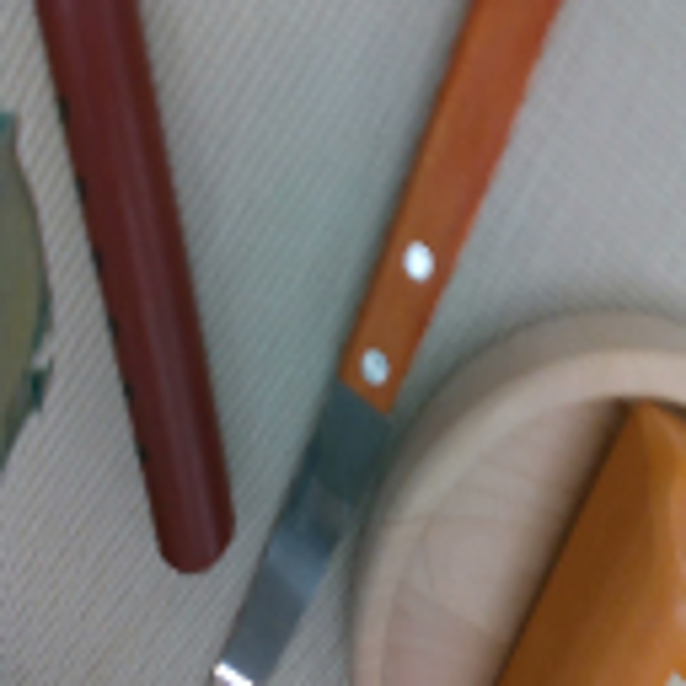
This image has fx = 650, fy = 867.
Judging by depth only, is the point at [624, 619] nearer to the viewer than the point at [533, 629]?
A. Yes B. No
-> A. Yes
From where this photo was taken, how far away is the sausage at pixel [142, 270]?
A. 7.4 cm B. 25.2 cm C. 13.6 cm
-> C. 13.6 cm
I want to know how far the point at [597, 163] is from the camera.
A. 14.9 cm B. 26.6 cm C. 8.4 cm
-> A. 14.9 cm
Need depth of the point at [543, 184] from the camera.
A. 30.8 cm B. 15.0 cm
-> B. 15.0 cm
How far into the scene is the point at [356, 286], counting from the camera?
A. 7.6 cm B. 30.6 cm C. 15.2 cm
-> C. 15.2 cm
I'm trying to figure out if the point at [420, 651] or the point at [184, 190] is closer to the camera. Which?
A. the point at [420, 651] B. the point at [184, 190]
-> B. the point at [184, 190]
